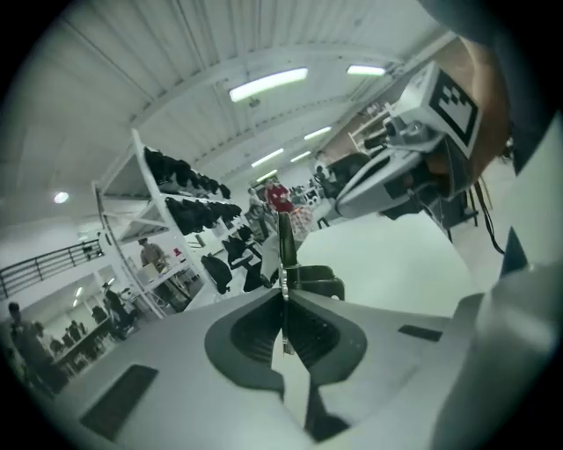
> Find any strip. Give the pixel, then the depth in m. Not visible? Then just say 'can't see it'.
(285, 242), 0.14 m
> Between pixel (269, 105) and pixel (274, 253), which is further from where the shot was taken?
Pixel (269, 105)
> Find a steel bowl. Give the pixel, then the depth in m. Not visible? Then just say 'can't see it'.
can't see it
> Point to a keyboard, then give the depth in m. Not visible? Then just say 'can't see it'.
can't see it
